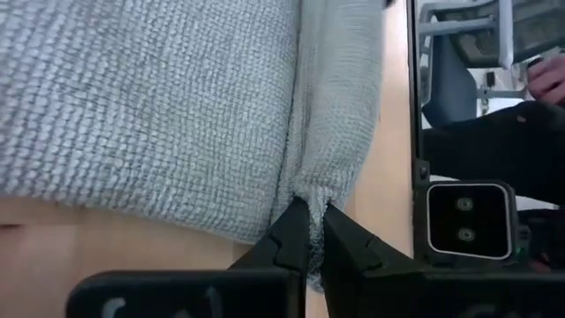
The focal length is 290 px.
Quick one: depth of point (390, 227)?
16.6 cm
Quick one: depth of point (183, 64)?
8.1 cm
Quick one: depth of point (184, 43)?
8.1 cm
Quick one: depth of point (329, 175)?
10.3 cm
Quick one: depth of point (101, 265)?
6.9 cm
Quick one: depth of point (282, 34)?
11.0 cm
